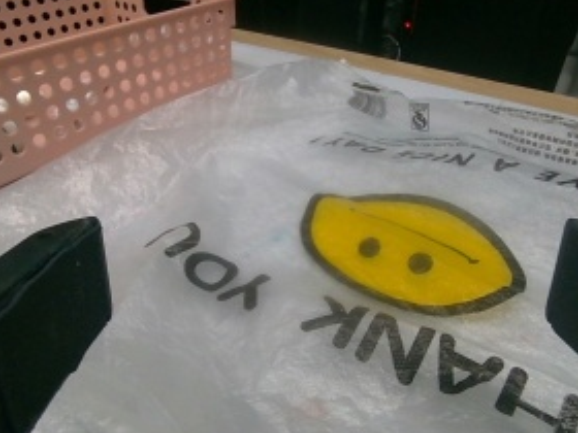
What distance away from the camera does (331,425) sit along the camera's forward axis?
0.536 feet

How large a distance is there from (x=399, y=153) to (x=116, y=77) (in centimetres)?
21.4

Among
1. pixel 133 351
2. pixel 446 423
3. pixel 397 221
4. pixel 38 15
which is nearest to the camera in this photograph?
pixel 446 423

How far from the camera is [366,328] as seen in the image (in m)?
0.197

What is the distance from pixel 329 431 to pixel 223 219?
5.45 inches

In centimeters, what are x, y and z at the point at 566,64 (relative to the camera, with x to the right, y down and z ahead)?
(88.7, -48.5, 142.2)

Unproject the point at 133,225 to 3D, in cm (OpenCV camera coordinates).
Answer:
(-9.2, 0.5, 26.4)

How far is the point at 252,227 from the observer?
25.6cm

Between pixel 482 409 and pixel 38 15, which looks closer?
pixel 482 409

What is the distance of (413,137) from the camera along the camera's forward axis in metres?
0.329

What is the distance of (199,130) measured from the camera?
328 mm

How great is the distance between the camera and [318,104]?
0.383 metres

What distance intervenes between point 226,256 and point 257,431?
3.82 inches

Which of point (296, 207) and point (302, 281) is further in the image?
point (296, 207)

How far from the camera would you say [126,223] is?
26.6 cm

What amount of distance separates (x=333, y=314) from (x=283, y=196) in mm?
97

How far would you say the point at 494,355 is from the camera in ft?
0.602

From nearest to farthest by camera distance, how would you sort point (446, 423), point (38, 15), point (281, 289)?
point (446, 423) → point (281, 289) → point (38, 15)

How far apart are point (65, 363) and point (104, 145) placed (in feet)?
0.975

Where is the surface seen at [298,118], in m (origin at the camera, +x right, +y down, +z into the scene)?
(0.008, -0.079, 0.365)

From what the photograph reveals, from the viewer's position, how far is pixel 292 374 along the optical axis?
0.181m

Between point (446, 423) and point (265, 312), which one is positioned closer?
point (446, 423)

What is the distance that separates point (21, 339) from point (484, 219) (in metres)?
0.244
